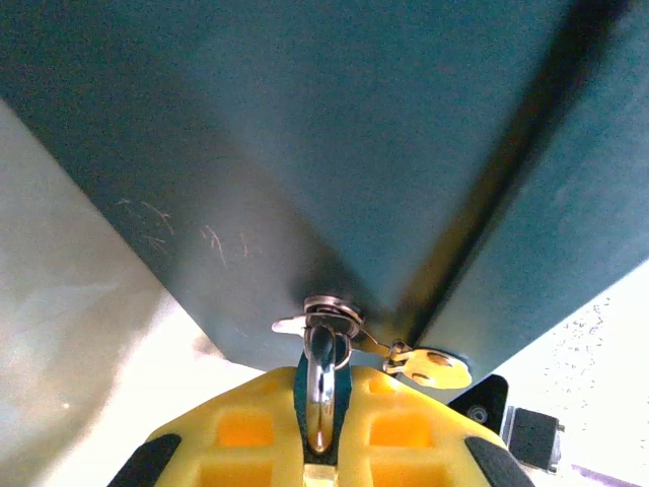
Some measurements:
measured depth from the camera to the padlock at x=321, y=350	7.0 cm
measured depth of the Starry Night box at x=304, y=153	4.6 cm
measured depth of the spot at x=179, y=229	6.8 cm
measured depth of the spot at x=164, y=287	10.0 cm
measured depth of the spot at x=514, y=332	6.8 cm
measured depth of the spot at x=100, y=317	8.0 cm
